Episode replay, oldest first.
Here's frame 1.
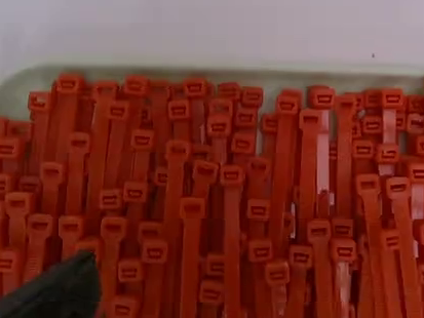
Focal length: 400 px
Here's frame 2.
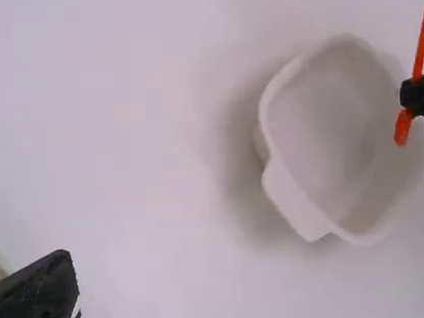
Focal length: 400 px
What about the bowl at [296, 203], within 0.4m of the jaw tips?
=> Yes.
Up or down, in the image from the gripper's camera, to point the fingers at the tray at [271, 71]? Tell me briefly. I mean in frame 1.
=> Camera frame says up.
